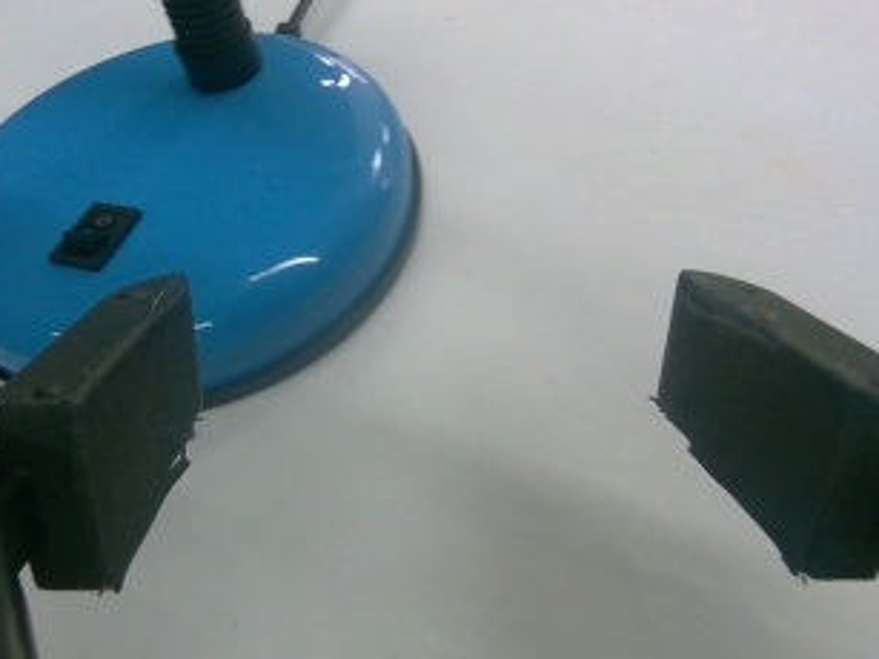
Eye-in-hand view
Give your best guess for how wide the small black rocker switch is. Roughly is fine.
roughly 2 cm
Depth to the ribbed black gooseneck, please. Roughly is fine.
Depth: 18 cm.
